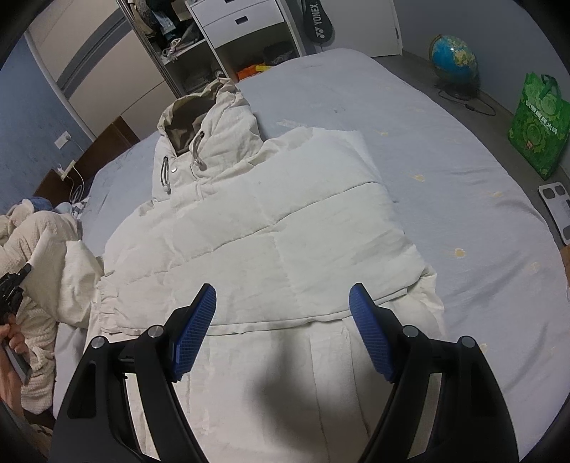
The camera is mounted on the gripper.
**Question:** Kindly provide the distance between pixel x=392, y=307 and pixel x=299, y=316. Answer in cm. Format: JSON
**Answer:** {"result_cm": 7.7}

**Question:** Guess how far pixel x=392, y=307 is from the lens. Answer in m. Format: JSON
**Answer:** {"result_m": 0.156}

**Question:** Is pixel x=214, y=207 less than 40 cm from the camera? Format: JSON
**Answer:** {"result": true}

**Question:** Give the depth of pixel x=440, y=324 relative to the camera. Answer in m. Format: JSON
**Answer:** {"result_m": 0.135}

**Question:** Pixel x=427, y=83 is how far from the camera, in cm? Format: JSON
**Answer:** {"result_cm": 97.2}

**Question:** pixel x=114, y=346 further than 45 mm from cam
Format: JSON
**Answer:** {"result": true}

